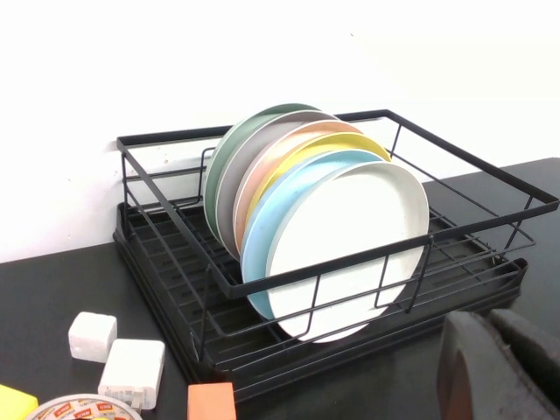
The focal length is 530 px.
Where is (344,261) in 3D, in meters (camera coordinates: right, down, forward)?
(0.058, 0.038, 0.457)

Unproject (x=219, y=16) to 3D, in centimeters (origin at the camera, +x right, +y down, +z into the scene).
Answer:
(-6.6, -23.2, 61.2)

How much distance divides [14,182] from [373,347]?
1.407 feet

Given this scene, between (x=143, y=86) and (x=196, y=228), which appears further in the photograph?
(x=196, y=228)

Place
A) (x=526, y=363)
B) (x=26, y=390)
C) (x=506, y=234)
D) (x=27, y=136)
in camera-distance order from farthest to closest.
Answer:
(x=506, y=234)
(x=27, y=136)
(x=26, y=390)
(x=526, y=363)

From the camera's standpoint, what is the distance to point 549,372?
87 millimetres

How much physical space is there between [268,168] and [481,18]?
503mm

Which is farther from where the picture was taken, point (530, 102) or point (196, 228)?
point (530, 102)

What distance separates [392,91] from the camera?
79.7cm

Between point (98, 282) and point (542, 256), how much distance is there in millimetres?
587

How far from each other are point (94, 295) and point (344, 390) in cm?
28.3

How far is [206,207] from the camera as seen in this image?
22.65 inches

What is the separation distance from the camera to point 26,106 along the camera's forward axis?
56.0 centimetres

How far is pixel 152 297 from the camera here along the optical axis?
56.3 centimetres

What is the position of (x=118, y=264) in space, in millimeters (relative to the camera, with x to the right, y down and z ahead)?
(-187, 56, 626)

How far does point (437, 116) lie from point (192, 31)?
451 millimetres

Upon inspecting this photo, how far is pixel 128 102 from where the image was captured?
61.0 centimetres

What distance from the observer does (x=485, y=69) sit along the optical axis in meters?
0.874

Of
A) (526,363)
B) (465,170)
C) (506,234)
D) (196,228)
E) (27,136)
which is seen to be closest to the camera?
(526,363)

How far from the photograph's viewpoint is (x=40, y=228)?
0.632 metres

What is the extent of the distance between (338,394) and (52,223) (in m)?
0.389

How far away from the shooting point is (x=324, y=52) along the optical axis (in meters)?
0.705

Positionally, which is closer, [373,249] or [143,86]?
[373,249]
